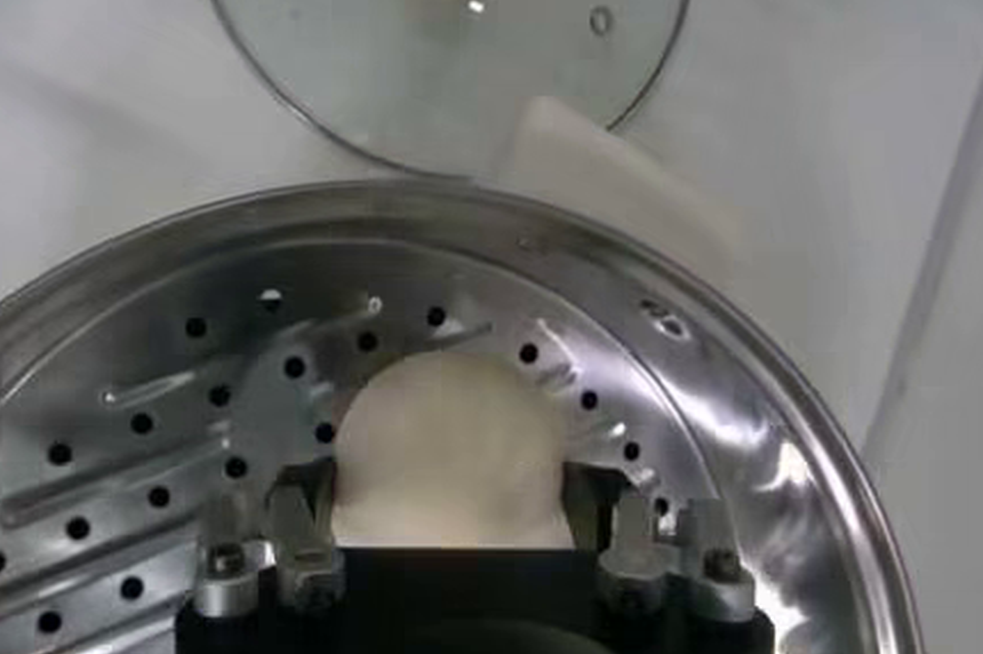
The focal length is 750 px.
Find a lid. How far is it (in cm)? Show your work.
Position in the image: (428, 1)
Endpoints: (227, 26), (677, 26)
Apparent size = 677 − 227 = 450 px
Actual size ≈ 25.3 cm
Distance = focal length × actual size / apparent size = 750 × 25.3 / 450 = 42.2 cm
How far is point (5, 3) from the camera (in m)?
0.357
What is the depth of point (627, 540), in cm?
16.3
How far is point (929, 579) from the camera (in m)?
0.451
